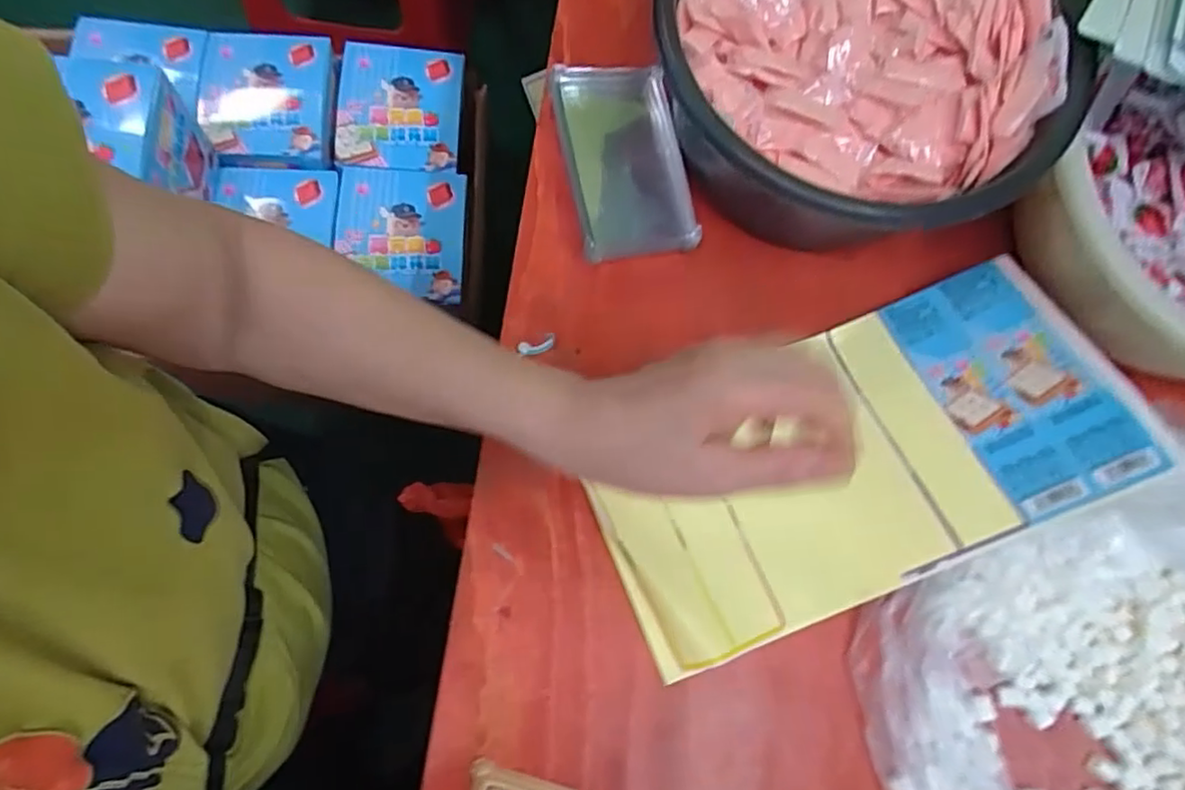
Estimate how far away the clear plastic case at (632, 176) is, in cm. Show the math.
Edge pixels: (601, 67), (645, 256)
Real span ≈ 13.8 cm
Span in pixels = √((645 - 601)² + (256 - 67)²) = 194 px
Focal length ≈ 630 px
Distance from the camera = focal length · real span / span in pixels = 630 · 13.8 / 194 = 44.8 cm
